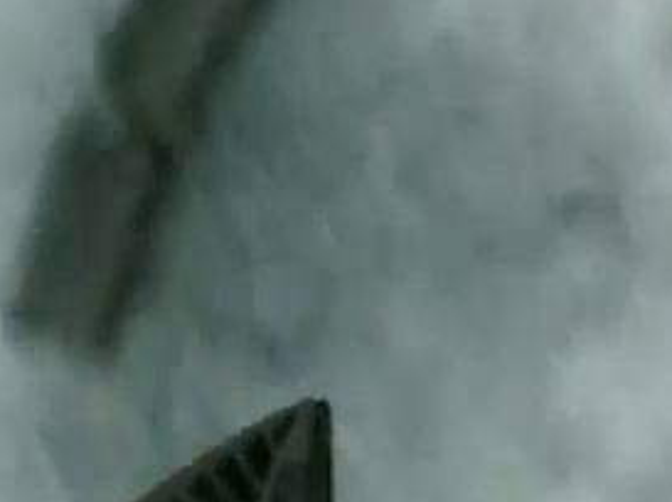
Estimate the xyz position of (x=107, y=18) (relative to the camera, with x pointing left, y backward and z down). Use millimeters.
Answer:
(38, -189, -39)

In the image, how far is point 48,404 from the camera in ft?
0.617

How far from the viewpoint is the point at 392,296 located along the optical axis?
172 mm

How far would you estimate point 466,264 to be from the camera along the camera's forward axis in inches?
6.67

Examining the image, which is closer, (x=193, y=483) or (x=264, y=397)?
(x=193, y=483)

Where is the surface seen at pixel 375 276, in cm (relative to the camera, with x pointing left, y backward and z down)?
(-0.6, -17.3, 0.4)

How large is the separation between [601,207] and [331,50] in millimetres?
50

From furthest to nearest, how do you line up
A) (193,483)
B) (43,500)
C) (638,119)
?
1. (43,500)
2. (638,119)
3. (193,483)

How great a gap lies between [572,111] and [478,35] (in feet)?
0.063

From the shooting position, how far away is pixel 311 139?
0.583ft

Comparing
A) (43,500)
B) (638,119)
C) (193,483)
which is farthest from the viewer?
(43,500)

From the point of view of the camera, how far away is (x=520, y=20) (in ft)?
0.556

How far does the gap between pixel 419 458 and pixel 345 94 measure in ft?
0.191

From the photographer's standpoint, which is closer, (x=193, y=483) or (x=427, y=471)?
(x=193, y=483)

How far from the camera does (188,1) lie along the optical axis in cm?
17.2

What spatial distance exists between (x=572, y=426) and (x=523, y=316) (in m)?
0.018

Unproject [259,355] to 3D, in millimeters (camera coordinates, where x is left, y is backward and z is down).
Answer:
(12, -178, 17)

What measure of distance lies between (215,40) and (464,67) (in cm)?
3.9

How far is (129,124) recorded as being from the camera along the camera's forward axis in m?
0.174

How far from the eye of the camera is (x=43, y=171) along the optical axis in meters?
0.191

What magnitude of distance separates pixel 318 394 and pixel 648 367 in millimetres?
51

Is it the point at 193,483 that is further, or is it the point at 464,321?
the point at 464,321

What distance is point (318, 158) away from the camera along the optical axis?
177 millimetres
